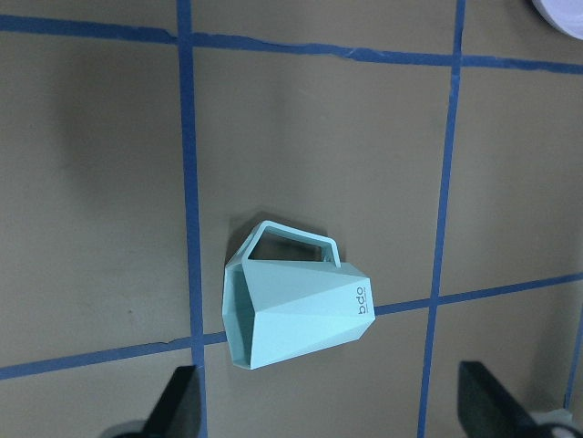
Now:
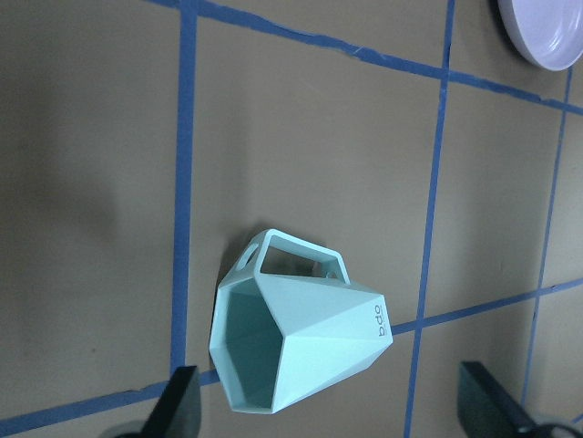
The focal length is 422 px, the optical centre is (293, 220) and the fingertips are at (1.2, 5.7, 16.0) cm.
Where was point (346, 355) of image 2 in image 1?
[321, 328]
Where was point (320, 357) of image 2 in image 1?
[292, 329]
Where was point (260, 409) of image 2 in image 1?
[247, 365]
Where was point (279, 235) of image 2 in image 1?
[273, 226]
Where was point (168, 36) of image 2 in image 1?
[170, 67]
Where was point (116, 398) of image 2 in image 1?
[150, 347]
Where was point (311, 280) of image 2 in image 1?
[300, 265]
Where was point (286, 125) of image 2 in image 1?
[280, 129]
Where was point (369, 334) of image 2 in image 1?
[347, 312]
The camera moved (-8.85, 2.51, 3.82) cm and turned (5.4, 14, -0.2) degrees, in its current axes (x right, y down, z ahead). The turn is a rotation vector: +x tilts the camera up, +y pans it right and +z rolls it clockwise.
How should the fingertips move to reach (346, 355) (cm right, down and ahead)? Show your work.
Same point in image 1: (321, 328)
Lens distortion: small
Corrected for the turn = (321, 328) rotated by (-5.4, -14, 0.2) degrees = (216, 374)
Shift in x = 216 - 346 = -130 px
Pixels from centre = 216 - 293 = -77 px
Depth = (focal length * move right - pixels from centre * move ahead) / shift = (422 * (-8.85) - (-77) * 3.82) / (-130) = (-3734.7 - (-294.14)) / (-130) = -3440.56 / (-130) = 26.5 cm
Right of the camera = (x - centre x) * depth / focal length = (346 - 293) * 26.5 / 422 = 3.3 cm
Down from the camera = (y - centre y) * depth / focal length = (355 - 220) * 26.5 / 422 = 8.5 cm
Offset = (right, down, depth) - fingertips = (3.3, 8.5, 26.5) - (1.2, 5.7, 16.0) = (2.1, 2.8, 10.5) cm
If I closed now, would that point be between the fingertips? no
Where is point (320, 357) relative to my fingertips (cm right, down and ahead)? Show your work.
Same point in image 1: (292, 329)
Lens distortion: small
Corrected for the turn = (292, 329) rotated by (-5.4, -14, 0.2) degrees = (185, 377)
Shift in x = 185 - 320 = -135 px
Pixels from centre = 185 - 293 = -108 px
Depth = (focal length * move right - pixels from centre * move ahead) / shift = (422 * (-8.85) - (-108) * 3.82) / (-135) = (-3734.7 - (-412.56)) / (-135) = -3322.14 / (-135) = 24.6 cm
Right of the camera = (x - centre x) * depth / focal length = (320 - 293) * 24.6 / 422 = 1.6 cm
Down from the camera = (y - centre y) * depth / focal length = (357 - 220) * 24.6 / 422 = 8.0 cm
Offset = (right, down, depth) - fingertips = (1.6, 8.0, 24.6) - (1.2, 5.7, 16.0) = (0.4, 2.3, 8.6) cm
If I closed now, would that point be between the fingertips? no
